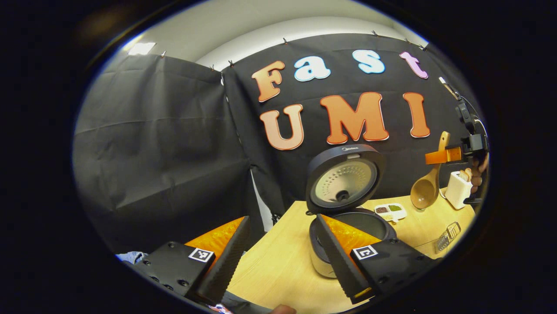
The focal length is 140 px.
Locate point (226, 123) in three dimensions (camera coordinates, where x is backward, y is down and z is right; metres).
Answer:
(-1.028, -0.320, -0.402)

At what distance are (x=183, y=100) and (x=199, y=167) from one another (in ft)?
1.659

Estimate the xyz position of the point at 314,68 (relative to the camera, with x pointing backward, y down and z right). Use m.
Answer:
(-0.690, -0.652, 0.237)

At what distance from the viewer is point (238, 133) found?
111.7 cm

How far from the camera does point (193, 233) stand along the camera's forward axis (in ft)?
1.878

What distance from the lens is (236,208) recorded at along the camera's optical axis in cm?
94.9

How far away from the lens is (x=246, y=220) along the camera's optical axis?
13.5cm

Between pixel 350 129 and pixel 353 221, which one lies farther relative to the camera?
pixel 350 129

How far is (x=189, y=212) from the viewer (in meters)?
0.585

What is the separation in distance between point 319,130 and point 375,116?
0.352 meters

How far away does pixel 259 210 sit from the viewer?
1238mm

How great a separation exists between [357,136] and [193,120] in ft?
3.233

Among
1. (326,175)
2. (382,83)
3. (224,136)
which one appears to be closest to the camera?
(326,175)

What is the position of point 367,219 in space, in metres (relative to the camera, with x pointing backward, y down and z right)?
(-0.336, 0.221, 0.288)

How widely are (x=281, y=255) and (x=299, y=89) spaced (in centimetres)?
99.4

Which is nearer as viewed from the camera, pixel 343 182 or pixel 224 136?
pixel 343 182

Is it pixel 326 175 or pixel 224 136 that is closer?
pixel 326 175

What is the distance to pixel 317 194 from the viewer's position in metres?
0.372

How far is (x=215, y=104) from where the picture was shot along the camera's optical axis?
0.943m

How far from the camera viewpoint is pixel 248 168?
115.2 cm

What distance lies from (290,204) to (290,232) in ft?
1.912

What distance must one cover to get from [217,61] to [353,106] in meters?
1.341

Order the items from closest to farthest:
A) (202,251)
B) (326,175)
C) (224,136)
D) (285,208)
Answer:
(202,251) < (326,175) < (224,136) < (285,208)
